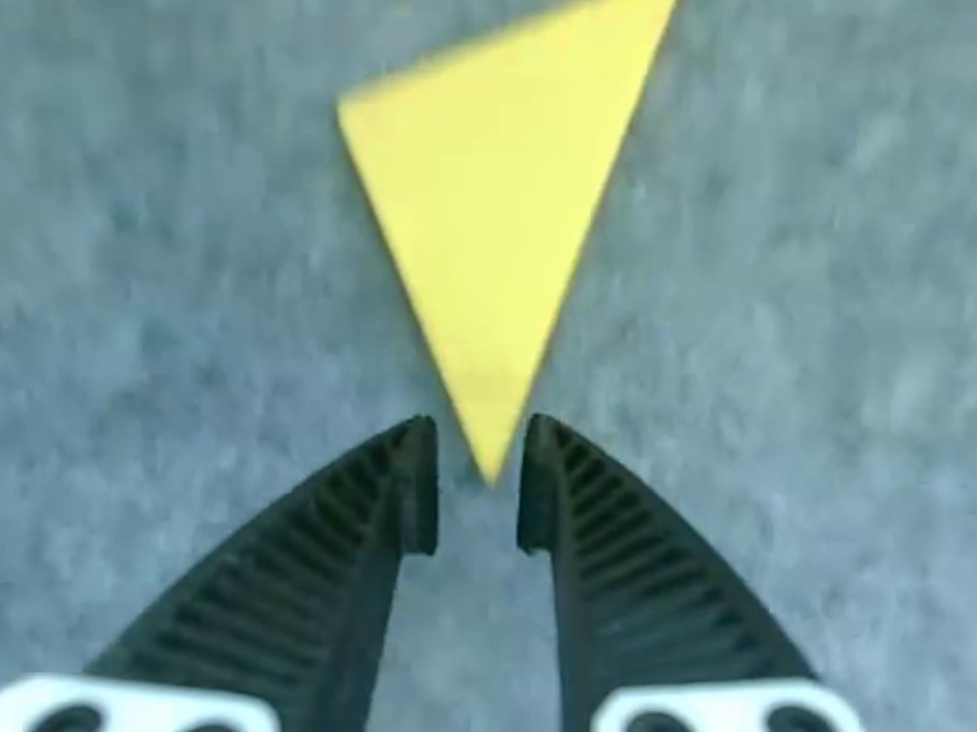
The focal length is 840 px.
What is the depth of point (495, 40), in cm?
16.3
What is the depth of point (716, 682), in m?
0.079
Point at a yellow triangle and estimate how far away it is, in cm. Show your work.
Pixel: (484, 148)
Edge pixels: (345, 130), (588, 220)
Apparent size = √((588 − 345)² + (220 − 130)²) = 259 px
Physical size ≈ 4.9 cm
Depth = focal length × physical size ÷ apparent size = 840 × 4.9 ÷ 259 = 15.9 cm
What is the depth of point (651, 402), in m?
0.147
